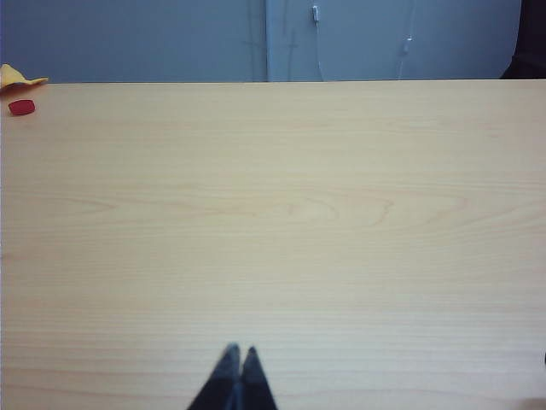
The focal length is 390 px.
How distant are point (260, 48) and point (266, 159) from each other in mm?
1486

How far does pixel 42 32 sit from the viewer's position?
1726 mm

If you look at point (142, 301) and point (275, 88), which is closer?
point (142, 301)

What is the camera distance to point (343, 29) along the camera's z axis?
1728 millimetres

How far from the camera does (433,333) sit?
9.96 inches

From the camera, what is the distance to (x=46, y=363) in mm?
239

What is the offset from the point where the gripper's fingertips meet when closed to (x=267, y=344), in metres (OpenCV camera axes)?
(0.001, 0.051, 0.153)

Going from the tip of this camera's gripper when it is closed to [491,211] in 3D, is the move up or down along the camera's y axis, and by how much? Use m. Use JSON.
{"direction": "up", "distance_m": 0.033}

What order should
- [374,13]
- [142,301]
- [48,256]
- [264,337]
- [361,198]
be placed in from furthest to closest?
1. [374,13]
2. [361,198]
3. [48,256]
4. [142,301]
5. [264,337]

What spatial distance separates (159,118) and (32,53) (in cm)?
166.0

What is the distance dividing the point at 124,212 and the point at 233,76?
161.1 cm

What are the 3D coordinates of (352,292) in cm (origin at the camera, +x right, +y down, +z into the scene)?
(5.3, 6.3, 28.2)

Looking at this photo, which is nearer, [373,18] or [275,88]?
[275,88]

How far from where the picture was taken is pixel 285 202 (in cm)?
37.9

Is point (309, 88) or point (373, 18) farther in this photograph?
point (373, 18)

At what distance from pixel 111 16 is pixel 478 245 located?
6.065ft

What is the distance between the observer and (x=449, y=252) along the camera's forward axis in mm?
316

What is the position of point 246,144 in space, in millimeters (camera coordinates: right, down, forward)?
(-42, -76, 482)

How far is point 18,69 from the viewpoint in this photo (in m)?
1.82

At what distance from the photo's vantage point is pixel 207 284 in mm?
290

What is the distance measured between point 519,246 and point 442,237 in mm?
60

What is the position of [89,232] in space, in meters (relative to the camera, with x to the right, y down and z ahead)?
(-0.168, 0.023, 0.343)

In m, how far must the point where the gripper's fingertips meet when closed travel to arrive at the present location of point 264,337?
0.16

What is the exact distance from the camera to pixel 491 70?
5.972ft

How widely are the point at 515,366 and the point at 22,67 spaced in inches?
86.86

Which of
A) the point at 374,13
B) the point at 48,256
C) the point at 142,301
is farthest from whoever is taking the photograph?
the point at 374,13

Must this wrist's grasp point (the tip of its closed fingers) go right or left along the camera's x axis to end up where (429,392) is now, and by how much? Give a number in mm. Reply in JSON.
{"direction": "right", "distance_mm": 94}
